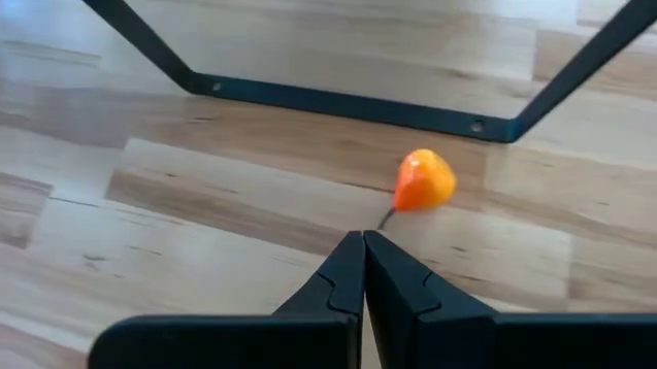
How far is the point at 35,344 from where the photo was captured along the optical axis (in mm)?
201

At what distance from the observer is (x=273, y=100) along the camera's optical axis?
0.219 meters

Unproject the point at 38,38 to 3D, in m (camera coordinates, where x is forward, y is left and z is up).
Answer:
(0.264, 0.225, 0.113)

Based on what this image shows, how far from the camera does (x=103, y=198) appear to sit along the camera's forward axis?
0.220 meters

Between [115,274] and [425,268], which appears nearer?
[425,268]

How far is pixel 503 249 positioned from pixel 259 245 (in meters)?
0.136

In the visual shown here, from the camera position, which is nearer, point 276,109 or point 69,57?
point 276,109

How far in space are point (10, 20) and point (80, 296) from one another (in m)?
0.234

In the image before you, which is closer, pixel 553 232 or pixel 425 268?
pixel 425 268

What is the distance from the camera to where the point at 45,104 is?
0.808 ft

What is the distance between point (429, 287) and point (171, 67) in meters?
0.209

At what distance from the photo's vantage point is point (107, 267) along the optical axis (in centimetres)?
20.7

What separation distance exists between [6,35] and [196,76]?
0.173 metres

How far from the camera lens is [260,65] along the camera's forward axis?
0.229 metres

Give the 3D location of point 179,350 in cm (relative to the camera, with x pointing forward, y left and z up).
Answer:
(3.6, 1.6, -1.8)

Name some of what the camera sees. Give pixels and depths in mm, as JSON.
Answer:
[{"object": "small orange fruit", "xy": [422, 178], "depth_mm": 169}]

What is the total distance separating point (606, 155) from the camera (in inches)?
7.16

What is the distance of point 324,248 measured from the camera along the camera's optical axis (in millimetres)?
191
